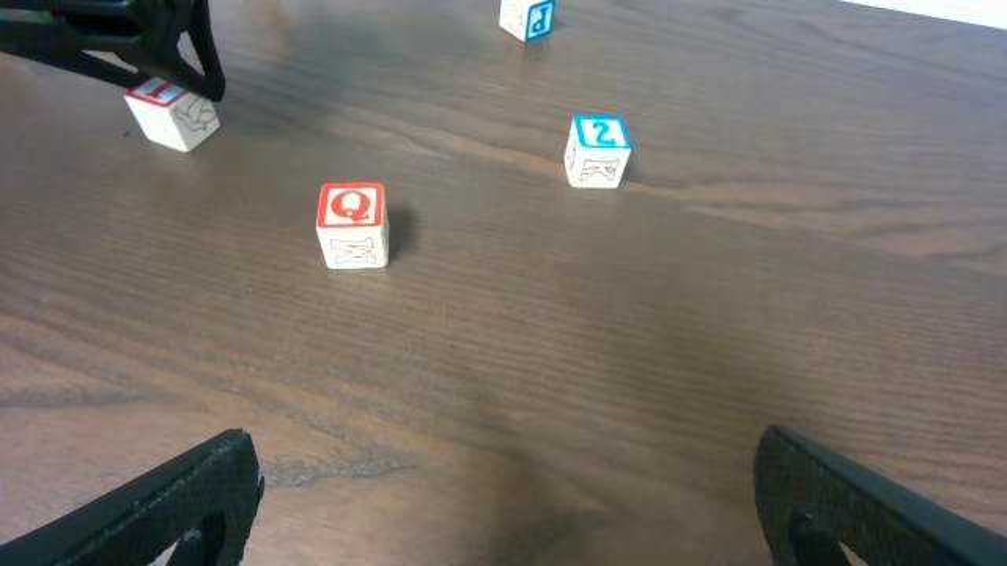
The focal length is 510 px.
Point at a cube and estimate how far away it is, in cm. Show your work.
Position in the image: (177, 115)
Edges: (142, 130), (201, 97)
Size in the image = √((201 − 142)² + (130 − 97)²) = 68 px
Physical size ≈ 4.0 cm
Depth = focal length × physical size / size in the image = 510 × 4.0 / 68 = 30.0 cm
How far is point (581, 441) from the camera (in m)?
0.214
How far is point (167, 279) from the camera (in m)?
0.244
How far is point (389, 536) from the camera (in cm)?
18.7
